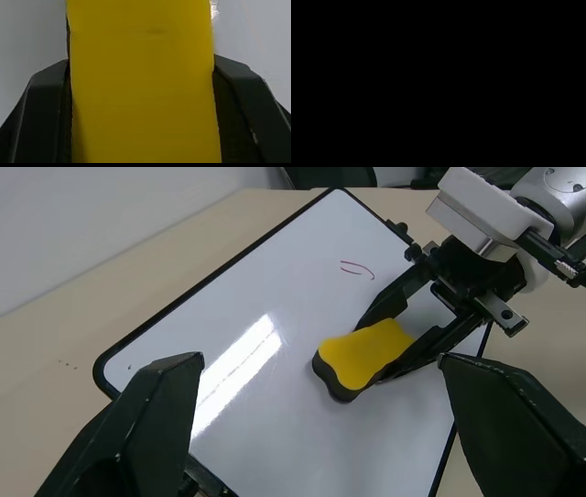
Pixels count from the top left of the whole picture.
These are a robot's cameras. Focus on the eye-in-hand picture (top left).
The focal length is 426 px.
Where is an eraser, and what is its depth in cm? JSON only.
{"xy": [137, 47], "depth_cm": 8.5}
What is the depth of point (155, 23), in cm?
8.6
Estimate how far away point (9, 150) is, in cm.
6.8
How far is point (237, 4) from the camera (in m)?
0.109
